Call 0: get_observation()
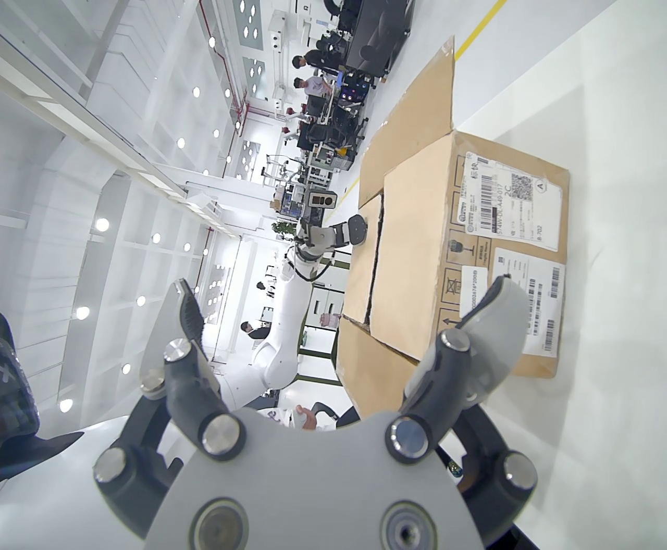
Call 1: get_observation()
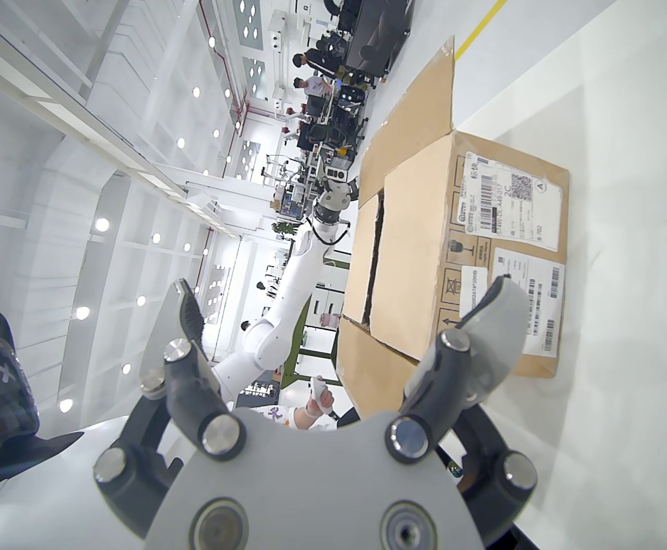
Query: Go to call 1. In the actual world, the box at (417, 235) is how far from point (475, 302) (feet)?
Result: 0.3
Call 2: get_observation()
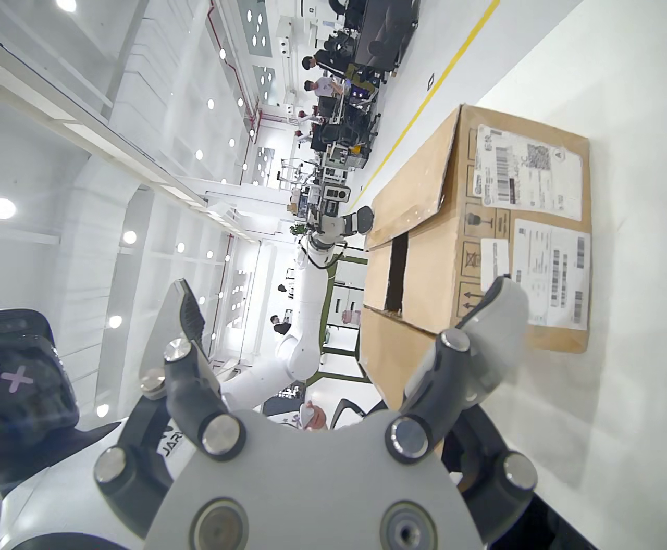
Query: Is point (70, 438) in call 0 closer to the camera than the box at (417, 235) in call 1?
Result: no
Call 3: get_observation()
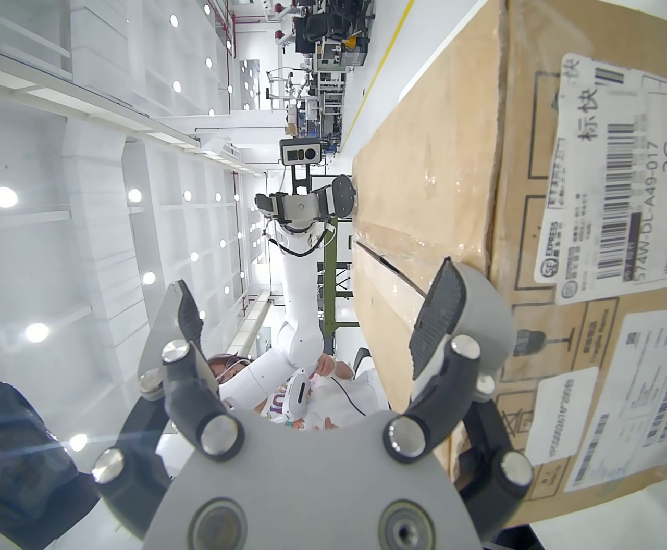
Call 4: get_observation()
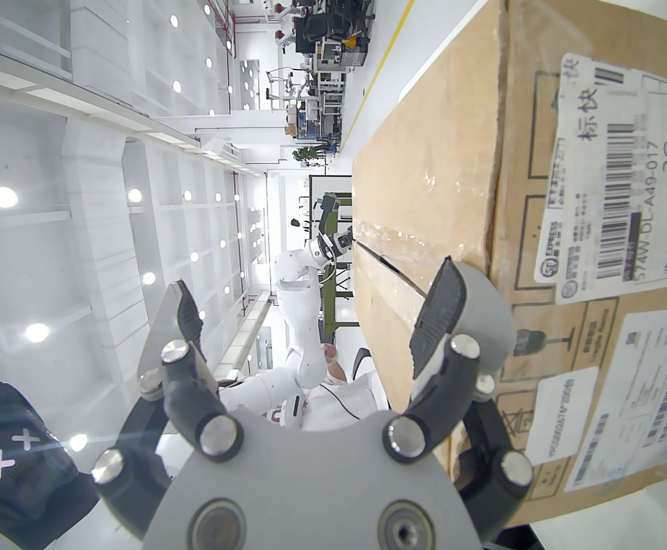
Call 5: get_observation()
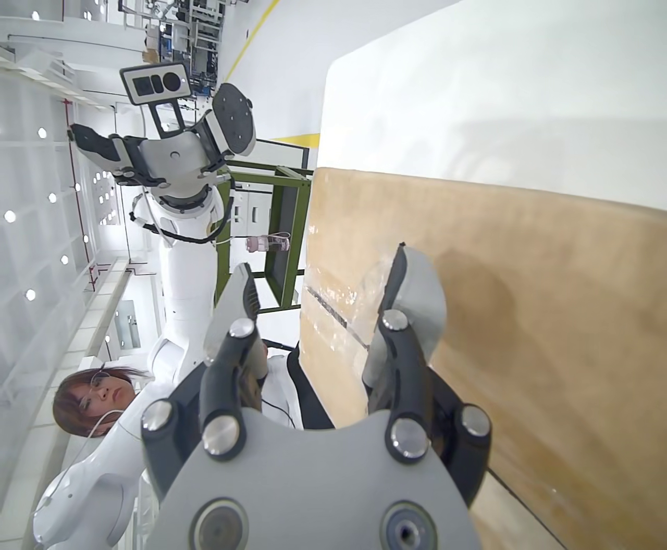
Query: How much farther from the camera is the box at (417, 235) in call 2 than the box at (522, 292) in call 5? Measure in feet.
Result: 0.7
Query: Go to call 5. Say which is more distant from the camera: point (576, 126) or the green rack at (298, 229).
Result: green rack at (298, 229)
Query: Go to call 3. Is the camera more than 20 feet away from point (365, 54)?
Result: no
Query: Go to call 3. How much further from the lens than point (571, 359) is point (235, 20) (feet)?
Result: 19.0
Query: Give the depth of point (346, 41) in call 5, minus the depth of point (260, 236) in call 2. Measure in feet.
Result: -19.9
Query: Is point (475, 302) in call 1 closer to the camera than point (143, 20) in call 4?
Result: yes
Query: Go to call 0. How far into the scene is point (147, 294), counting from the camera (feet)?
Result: 18.3
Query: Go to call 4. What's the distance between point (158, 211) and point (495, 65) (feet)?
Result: 19.6
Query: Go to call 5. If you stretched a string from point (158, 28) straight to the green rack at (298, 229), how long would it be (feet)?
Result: 19.7
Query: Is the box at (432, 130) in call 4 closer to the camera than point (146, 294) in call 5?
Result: yes
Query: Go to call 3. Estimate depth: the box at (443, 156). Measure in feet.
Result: 0.3
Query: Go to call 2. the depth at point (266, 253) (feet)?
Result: 24.2
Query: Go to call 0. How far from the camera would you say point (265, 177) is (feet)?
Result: 22.2
